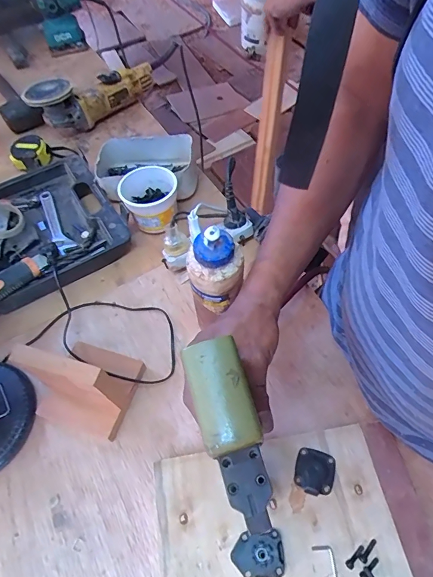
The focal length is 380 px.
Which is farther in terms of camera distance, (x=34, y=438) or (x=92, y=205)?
(x=92, y=205)

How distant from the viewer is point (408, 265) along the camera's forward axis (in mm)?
240

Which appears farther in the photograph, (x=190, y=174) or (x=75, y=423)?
(x=190, y=174)

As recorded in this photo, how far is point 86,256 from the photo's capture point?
1.995 ft

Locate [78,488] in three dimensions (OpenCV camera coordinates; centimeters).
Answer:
(-16.0, 23.2, 44.5)

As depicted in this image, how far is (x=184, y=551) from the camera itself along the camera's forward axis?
399 mm

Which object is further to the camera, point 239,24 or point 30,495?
point 239,24

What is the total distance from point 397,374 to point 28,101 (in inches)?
31.72

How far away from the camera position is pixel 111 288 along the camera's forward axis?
597 mm

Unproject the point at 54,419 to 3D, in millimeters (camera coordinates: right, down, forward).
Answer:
(-204, 164, 484)

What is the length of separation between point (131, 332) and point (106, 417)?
0.123m

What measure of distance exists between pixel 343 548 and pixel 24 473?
1.207ft

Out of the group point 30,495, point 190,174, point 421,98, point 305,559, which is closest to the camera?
point 421,98

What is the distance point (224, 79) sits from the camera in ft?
7.602

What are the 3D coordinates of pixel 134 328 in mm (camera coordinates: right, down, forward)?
(-119, 58, 556)

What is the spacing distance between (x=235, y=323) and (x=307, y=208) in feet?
0.428

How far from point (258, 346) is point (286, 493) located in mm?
201

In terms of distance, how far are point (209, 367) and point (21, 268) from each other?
16.09 inches

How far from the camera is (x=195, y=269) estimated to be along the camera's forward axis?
1.275 feet

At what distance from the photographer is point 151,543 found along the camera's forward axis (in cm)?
40.8

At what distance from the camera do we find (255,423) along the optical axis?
0.271 m

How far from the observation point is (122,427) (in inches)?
18.75

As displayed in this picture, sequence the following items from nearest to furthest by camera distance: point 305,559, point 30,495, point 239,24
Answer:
point 305,559
point 30,495
point 239,24
